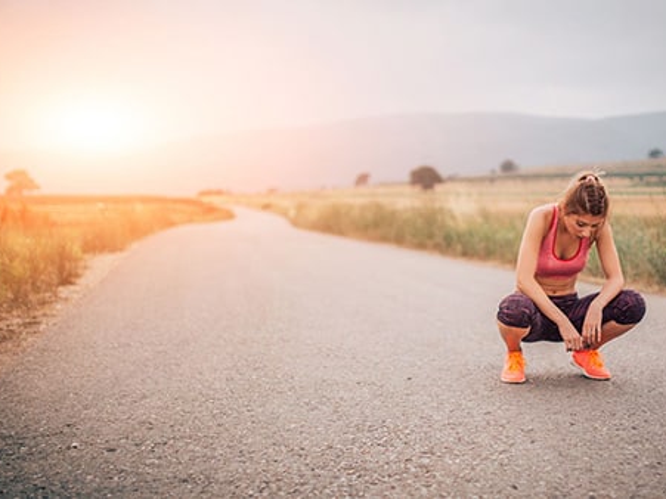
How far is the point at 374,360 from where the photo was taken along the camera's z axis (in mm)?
4519

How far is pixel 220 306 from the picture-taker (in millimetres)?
7077

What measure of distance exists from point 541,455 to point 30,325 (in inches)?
219

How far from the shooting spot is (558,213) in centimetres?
366

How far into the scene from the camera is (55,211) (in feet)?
41.8

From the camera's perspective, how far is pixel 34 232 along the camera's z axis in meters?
9.76

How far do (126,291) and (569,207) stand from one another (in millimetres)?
6678

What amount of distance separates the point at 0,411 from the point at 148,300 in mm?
4088

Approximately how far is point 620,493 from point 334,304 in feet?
16.0

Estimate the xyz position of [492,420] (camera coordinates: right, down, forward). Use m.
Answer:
(0.90, 0.97, 3.18)

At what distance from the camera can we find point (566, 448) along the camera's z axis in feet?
9.06

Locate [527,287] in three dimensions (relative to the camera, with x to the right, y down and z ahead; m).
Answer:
(1.28, 0.25, 3.68)

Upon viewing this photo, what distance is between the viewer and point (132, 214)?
72.0 ft

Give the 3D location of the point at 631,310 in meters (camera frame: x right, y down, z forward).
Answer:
(1.99, 0.41, 3.70)

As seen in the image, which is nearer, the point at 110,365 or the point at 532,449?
the point at 532,449

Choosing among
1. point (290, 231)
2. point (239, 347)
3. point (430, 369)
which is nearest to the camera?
point (430, 369)

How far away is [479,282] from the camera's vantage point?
869 centimetres

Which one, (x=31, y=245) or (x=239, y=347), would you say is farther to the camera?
(x=31, y=245)

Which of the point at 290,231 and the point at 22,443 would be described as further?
the point at 290,231

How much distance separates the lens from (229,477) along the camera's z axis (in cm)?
258

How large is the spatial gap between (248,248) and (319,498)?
41.7 feet

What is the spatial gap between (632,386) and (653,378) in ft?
0.88

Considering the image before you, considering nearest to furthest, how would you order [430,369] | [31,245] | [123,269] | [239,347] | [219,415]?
[219,415] → [430,369] → [239,347] → [31,245] → [123,269]
